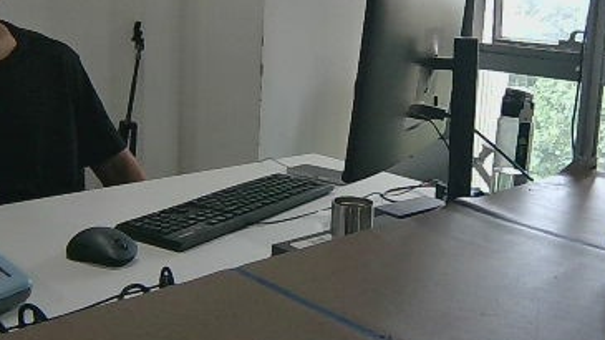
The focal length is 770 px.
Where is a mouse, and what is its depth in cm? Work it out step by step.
Location: (105, 246)
Edges: (69, 240), (136, 252)
Apparent size = √((136 − 69)² + (252 − 240)²) = 68 px
Real size ≈ 9.7 cm
Distance = focal length × real size ÷ apparent size = 770 × 9.7 ÷ 68 = 109.8 cm
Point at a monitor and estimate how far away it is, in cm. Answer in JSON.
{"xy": [415, 0], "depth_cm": 117.7}
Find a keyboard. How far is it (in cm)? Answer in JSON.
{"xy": [179, 228], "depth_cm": 121.0}
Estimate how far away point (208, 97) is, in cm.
263.1
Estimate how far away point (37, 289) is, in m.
0.992
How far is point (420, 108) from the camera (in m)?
1.286
